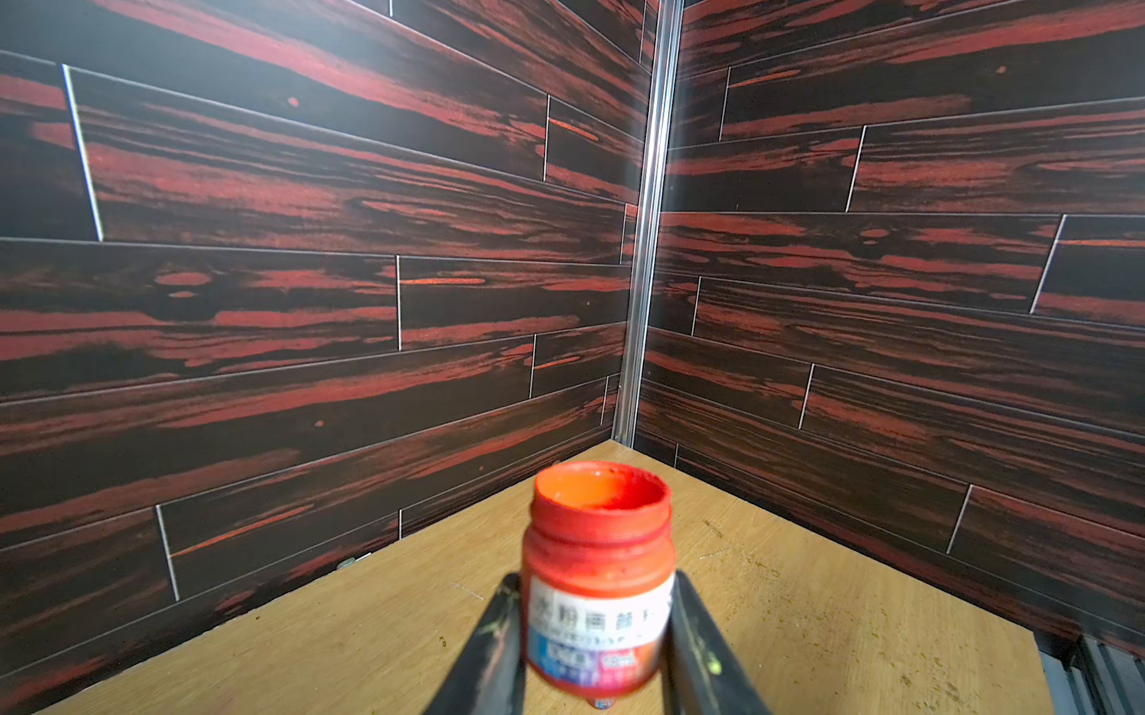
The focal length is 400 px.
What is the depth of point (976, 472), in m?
0.545
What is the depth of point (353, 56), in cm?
39.4
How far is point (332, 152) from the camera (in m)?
0.398
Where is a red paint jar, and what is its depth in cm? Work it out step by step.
Position in the image: (598, 552)
Opposite edges: (522, 579), (672, 584)
Size in pixels = sqrt((672 - 522)**2 + (584 - 579)**2) = 150 px
Actual size ~ 2.9 cm
Distance = focal length * actual size / size in pixels = 400 * 2.9 / 150 = 7.7 cm
